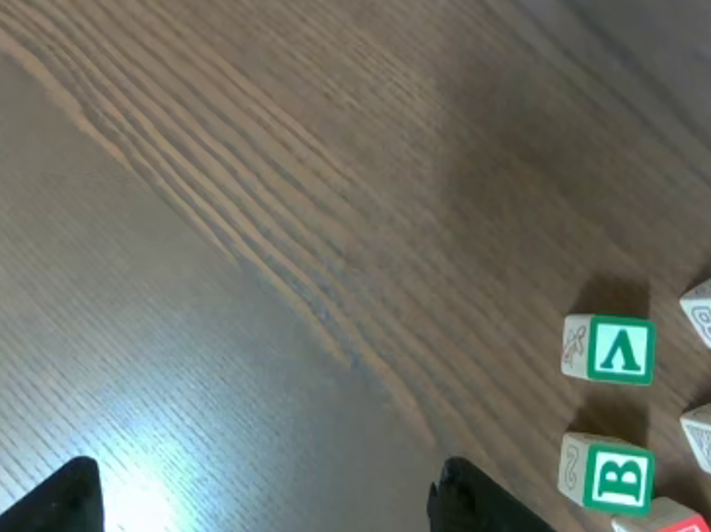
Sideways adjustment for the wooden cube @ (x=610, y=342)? 6.4in to the right
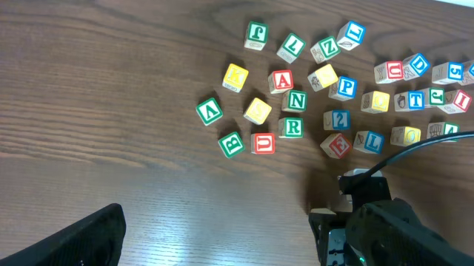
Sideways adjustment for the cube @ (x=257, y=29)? 1.1in to the right
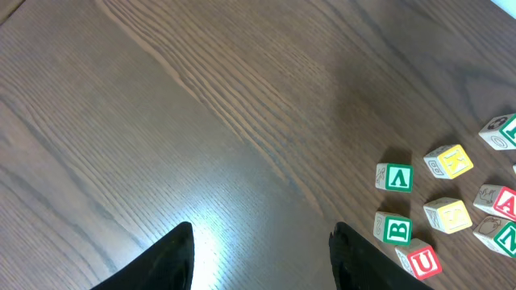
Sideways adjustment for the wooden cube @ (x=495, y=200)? 10.3in to the right
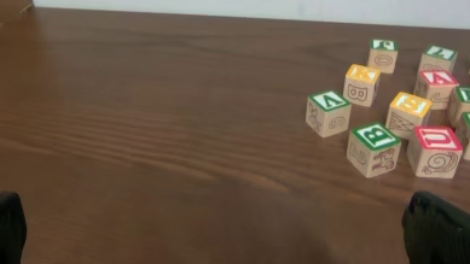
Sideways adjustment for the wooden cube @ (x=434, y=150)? 6.9in to the right
